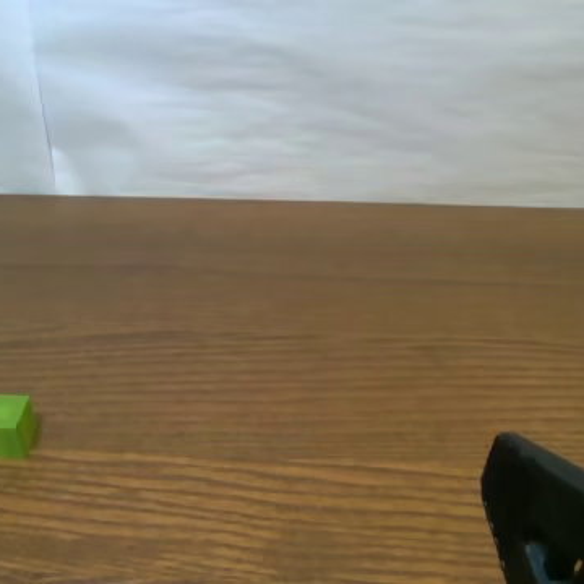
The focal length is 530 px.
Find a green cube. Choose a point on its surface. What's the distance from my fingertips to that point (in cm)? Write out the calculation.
Where the fingertips would meet: pixel (223, 460), depth: about 9.9 cm
Green cube: pixel (5, 422), depth: about 29.7 cm
Forward = object depth - fingertip depth = 29.7 - 9.9 = 19.8 cm
Right of the fingertips: about -12.1 cm
Down from the fingertips: about 4.0 cm
Total distance = sqrt(forward^2 + right^2 + down^2) = sqrt(19.8^2 + (-12.1)^2 + 4.0^2) = 23.5 cm
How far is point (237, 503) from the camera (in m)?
0.285
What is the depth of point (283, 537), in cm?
26.9
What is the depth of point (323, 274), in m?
0.493
